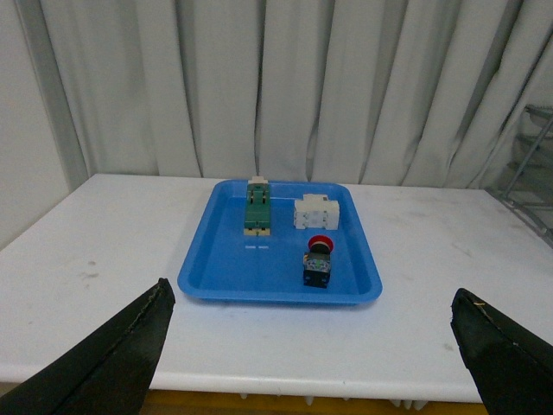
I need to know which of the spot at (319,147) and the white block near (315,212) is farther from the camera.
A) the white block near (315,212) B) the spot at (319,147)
B) the spot at (319,147)
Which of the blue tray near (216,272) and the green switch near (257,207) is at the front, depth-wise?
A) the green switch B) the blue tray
B) the blue tray
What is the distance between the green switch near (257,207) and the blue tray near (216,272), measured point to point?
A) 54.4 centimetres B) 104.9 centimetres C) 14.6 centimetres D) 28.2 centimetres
C) 14.6 centimetres
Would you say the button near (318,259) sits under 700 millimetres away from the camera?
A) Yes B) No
A) Yes
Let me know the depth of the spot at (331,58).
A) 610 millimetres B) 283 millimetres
A) 610 millimetres
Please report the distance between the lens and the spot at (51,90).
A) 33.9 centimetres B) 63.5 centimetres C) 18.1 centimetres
B) 63.5 centimetres
